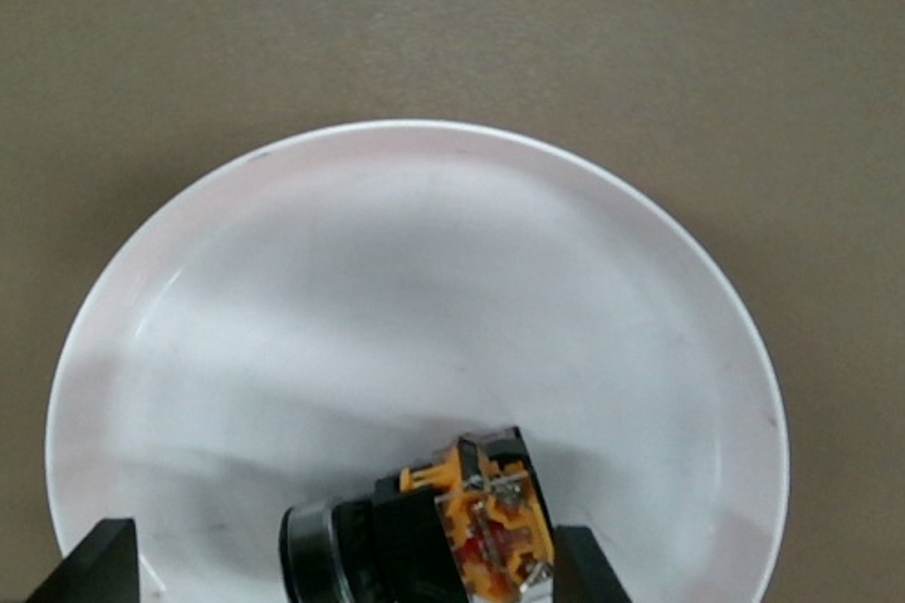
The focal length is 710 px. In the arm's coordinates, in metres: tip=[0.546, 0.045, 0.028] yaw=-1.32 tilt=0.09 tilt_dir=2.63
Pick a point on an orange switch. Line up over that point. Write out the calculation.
Orange switch: pixel (422, 559)
Spot straight below the gripper: (351, 541)
Offset right in the picture ≈ 0.017 m
Offset up in the picture ≈ -0.003 m
Picture right, in the arm's axes = (cos(yaw), sin(yaw)) = (cos(-1.32), sin(-1.32)) = (0.248, -0.969)
Picture up, in the arm's axes = (-sin(yaw), cos(yaw)) = (0.969, 0.248)
Move = offset right · picture right + offset up · picture up = 0.017 · (0.248, -0.969) + (-0.003) · (0.969, 0.248) = (0.001, -0.017) m
Goal = tip + move = (0.546, 0.045) + (0.001, -0.017) = (0.547, 0.028) m
Length of the move = √(0.001² + (-0.017)²) = 0.017 m
Lined up already (within 0.02 m)? 0.017 < 0.02, so yes
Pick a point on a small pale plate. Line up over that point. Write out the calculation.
Small pale plate: pixel (413, 263)
Spot straight below the gripper: (351, 541)
Offset right in the picture ≈ 0.014 m
Offset up in the picture ≈ 0.060 m
Picture right, in the arm's axes = (cos(yaw), sin(yaw)) = (cos(-1.32), sin(-1.32)) = (0.248, -0.969)
Picture up, in the arm's axes = (-sin(yaw), cos(yaw)) = (0.969, 0.248)
Move = offset right · picture right + offset up · picture up = 0.014 · (0.248, -0.969) + 0.060 · (0.969, 0.248) = (0.062, 0.001) m
Goal = tip + move = (0.546, 0.045) + (0.062, 0.001) = (0.608, 0.046) m
Length of the move = √(0.062² + 0.001²) = 0.062 m
Lined up already (within 0.02 m)? 0.062 ≥ 0.02, so no
